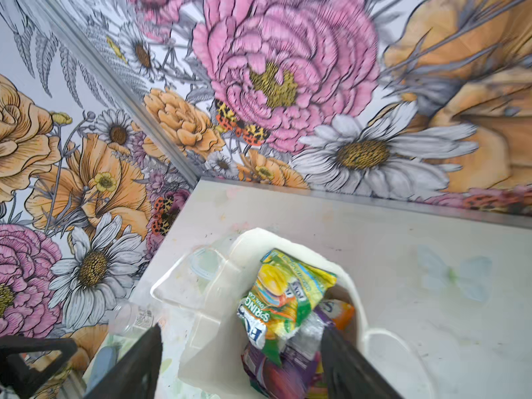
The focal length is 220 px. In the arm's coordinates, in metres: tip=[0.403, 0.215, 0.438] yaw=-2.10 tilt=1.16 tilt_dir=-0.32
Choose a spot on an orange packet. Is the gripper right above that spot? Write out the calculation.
Orange packet: pixel (340, 313)
Where the gripper would land: (340, 378)
Gap right in the picture ≈ 0.032 m
Gap up in the picture ≈ 0.072 m
Picture right, in the arm's axes = (cos(yaw), sin(yaw)) = (cos(-2.10), sin(-2.10)) = (-0.505, -0.863)
Picture up, in the arm's axes = (-sin(yaw), cos(yaw)) = (0.863, -0.505)
Move = gap right * picture right + gap up * picture up = 0.032 * (-0.505, -0.863) + 0.072 * (0.863, -0.505) = (0.046, -0.064) m
New position = tip + move = (0.403, 0.215) + (0.046, -0.064) = (0.449, 0.151) m
Distance to move = sqrt(0.046^2 + (-0.064)^2) = 0.079 m
Lined up (within 0.02 m)? 0.079 >= 0.02, so no
